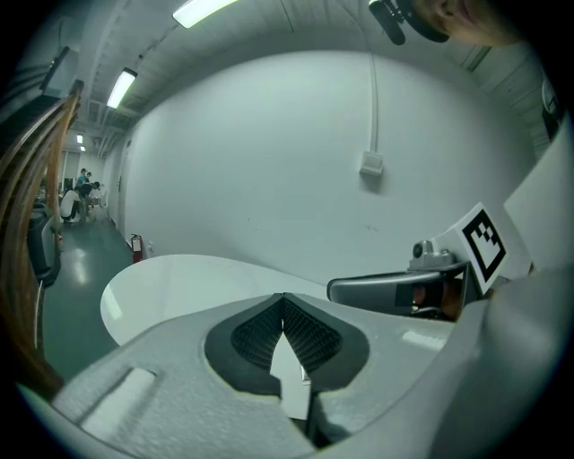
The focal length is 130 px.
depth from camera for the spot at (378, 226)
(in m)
Roughly 0.52 metres
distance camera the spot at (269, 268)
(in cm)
Roughly 68 centimetres
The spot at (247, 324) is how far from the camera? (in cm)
Roughly 6 centimetres
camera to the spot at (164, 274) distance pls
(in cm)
Roughly 39 centimetres
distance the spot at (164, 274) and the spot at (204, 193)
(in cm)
Roughly 57 centimetres
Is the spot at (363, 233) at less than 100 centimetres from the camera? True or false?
True
